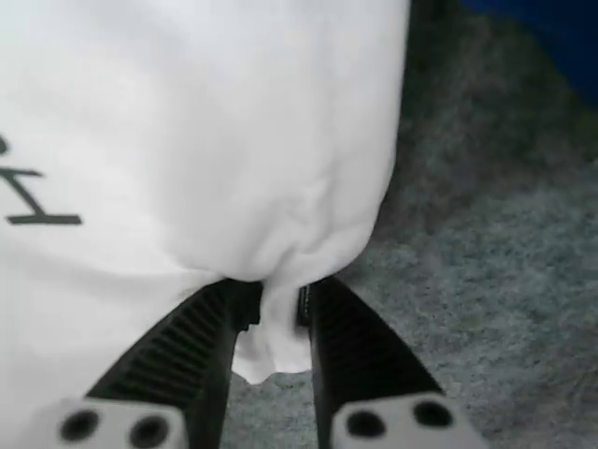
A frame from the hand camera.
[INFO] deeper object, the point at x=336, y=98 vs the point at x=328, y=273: point at x=328, y=273
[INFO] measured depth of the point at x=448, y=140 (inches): 3.5
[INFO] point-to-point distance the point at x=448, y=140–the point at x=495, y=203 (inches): 1.0
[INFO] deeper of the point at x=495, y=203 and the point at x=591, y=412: point at x=591, y=412
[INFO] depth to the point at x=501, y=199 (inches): 4.0
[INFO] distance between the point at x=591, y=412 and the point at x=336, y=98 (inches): 8.3
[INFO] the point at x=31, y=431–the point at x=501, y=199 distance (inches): 4.2
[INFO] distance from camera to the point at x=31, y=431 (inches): 2.8
